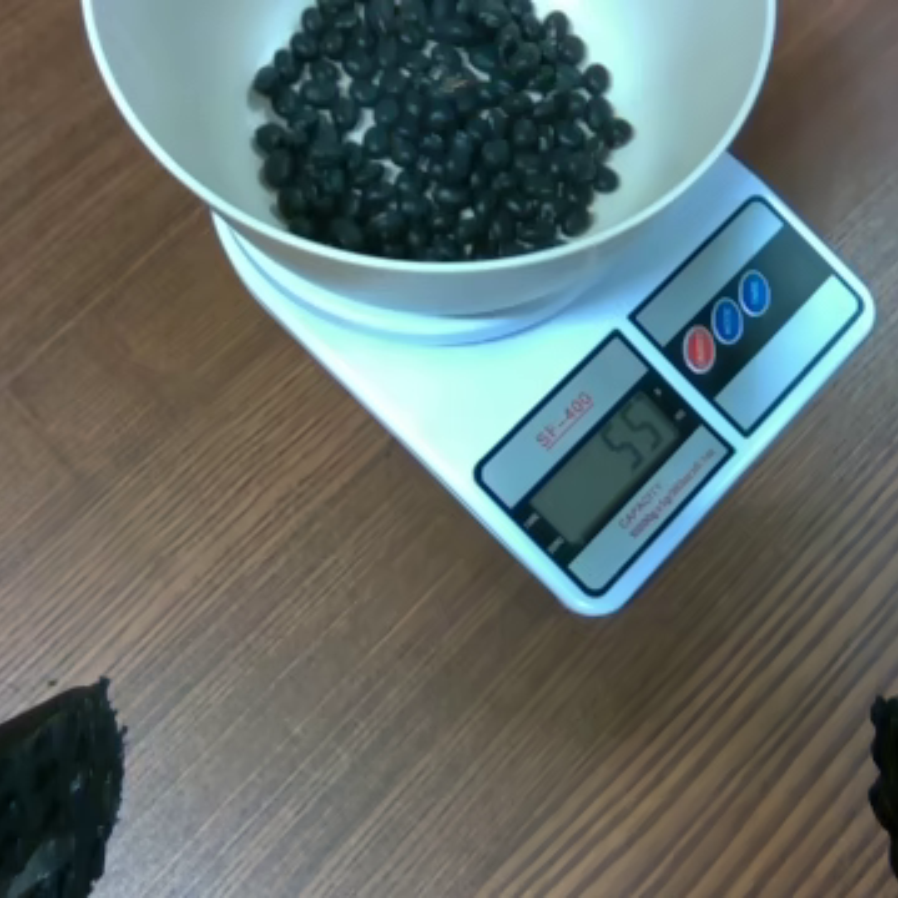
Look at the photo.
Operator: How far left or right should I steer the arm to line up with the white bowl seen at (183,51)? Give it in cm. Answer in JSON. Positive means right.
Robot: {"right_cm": -8.9}
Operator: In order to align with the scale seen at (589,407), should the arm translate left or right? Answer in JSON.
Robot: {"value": "right"}
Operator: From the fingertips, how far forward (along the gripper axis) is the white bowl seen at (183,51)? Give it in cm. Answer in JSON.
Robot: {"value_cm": 16.9}
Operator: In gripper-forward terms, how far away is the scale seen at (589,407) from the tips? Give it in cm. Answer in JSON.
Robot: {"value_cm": 16.6}
